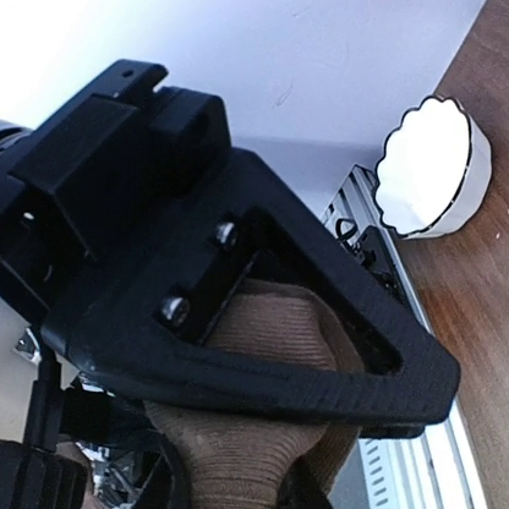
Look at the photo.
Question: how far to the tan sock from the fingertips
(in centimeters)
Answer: 2.4 cm

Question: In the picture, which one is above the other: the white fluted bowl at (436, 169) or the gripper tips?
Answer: The white fluted bowl at (436, 169)

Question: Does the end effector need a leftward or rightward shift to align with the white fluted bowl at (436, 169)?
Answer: Right

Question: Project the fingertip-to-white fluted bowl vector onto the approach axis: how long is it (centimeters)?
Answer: 28.9 cm

